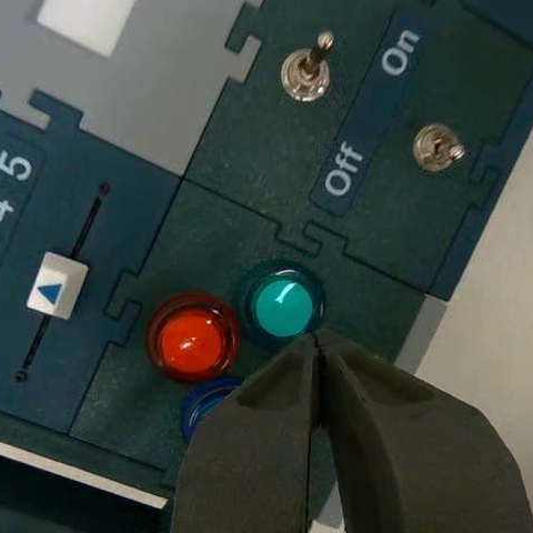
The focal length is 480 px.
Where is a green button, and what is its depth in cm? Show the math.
Location: (283, 300)
Edge pixels: (254, 308), (313, 308)
Size in the image = 313 - 254 = 59 px
Actual size ≈ 2.1 cm
Depth = focal length * actual size / size in the image = 480 * 2.1 / 59 = 17.1 cm
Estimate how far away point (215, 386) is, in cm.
17.4
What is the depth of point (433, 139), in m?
0.177
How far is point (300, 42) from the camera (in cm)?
16.7
